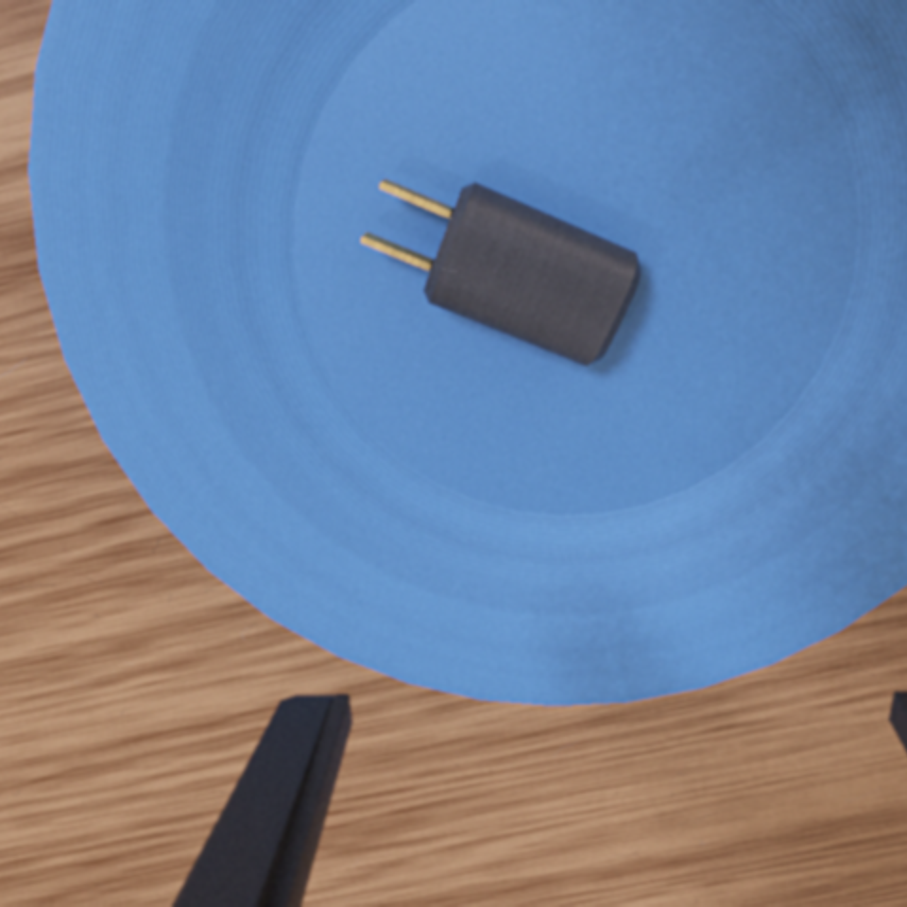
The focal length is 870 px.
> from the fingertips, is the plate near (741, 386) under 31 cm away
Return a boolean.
true
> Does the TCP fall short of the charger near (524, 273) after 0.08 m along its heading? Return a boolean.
true
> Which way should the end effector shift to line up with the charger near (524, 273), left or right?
left
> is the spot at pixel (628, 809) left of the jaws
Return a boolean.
false
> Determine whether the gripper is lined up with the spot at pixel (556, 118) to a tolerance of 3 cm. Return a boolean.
false
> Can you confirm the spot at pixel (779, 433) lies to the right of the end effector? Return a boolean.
true
